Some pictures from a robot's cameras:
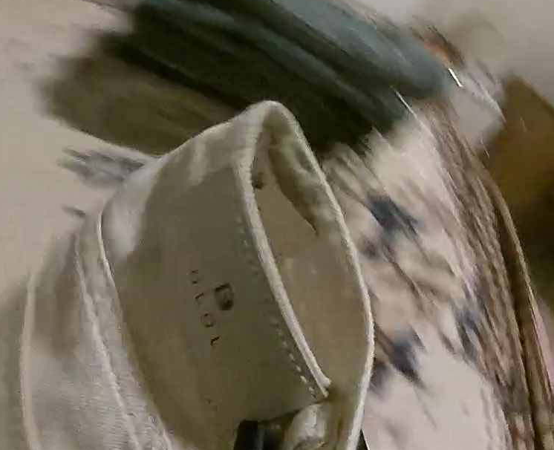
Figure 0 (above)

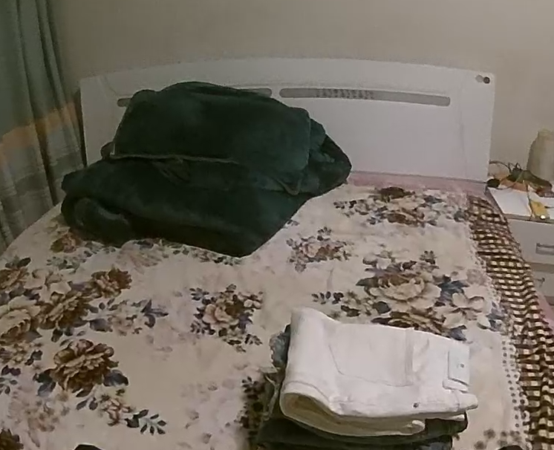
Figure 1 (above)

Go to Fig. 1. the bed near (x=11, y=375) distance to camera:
0.89 m
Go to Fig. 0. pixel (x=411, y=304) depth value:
0.47 m
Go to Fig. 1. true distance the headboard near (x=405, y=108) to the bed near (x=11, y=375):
1.65 m
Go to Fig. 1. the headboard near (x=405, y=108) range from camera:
1.76 m
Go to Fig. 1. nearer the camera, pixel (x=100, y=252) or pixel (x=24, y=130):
Pixel (x=100, y=252)
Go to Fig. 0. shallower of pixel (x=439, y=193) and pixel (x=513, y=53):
Pixel (x=439, y=193)
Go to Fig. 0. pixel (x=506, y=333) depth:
0.52 m
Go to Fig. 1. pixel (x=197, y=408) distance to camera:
0.82 m
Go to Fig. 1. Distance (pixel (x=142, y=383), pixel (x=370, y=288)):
0.62 m
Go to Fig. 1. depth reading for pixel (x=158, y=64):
1.88 m
